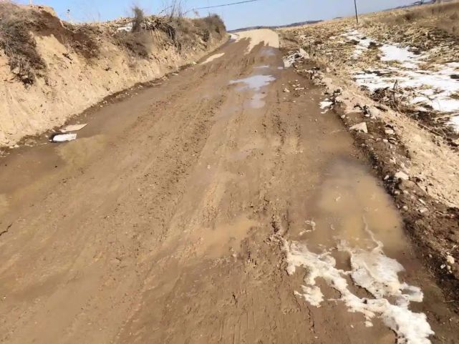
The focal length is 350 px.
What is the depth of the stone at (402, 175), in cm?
511.3
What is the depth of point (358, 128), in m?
6.844
